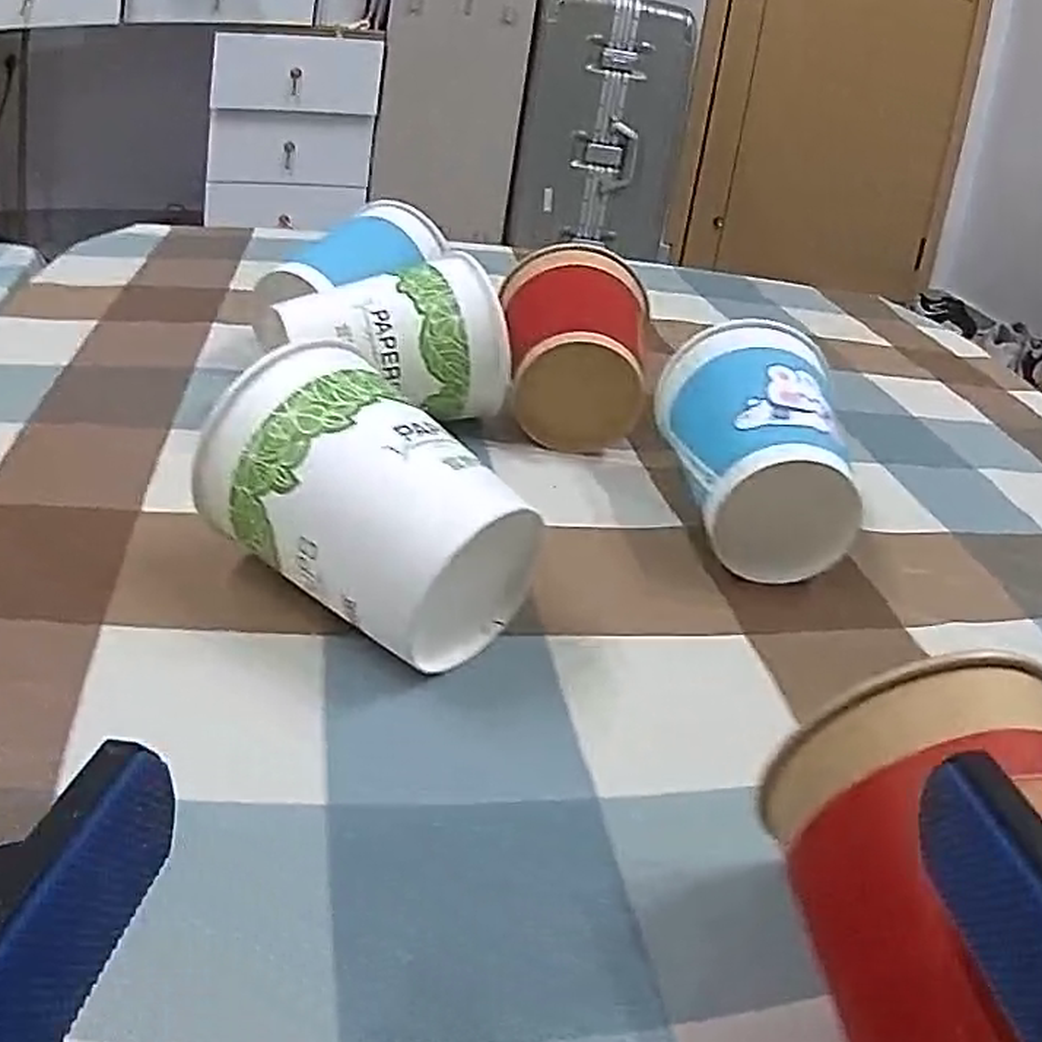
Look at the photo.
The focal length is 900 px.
From where the picture was taken, the blue cup at (750, 426) is about 32.2 centimetres away.
The real-world width of the blue cup at (750, 426) is close to 6.2 centimetres.
